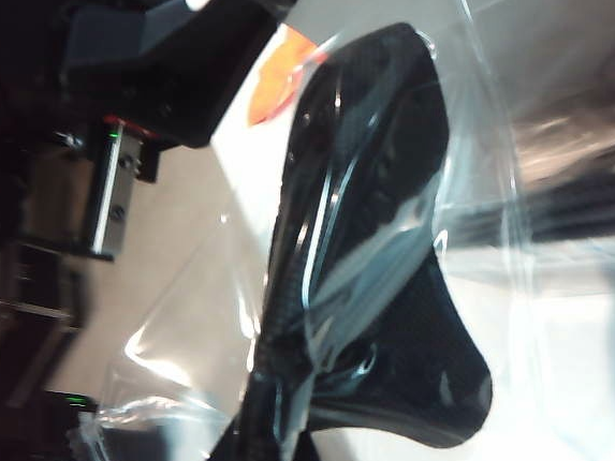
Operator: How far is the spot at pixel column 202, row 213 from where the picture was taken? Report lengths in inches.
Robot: 84.9 in
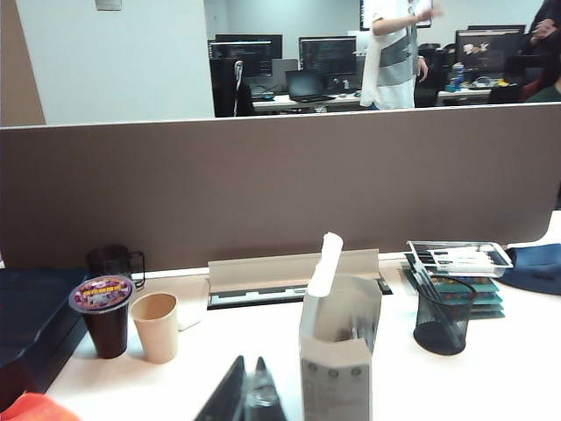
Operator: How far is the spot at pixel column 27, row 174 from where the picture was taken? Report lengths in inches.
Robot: 29.5 in
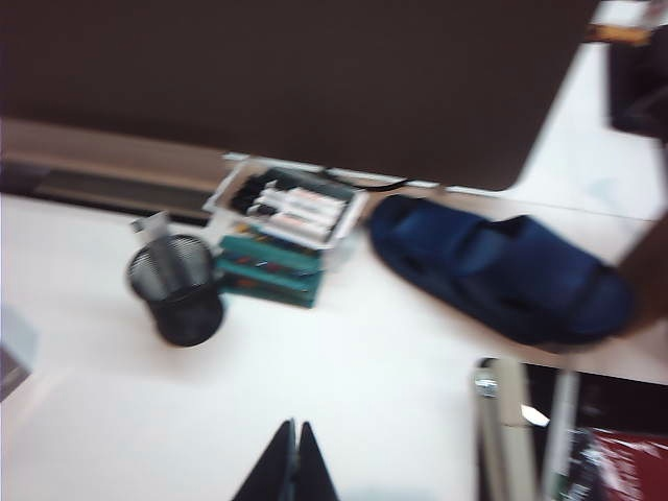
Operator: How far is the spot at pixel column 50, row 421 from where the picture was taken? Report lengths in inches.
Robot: 19.5 in
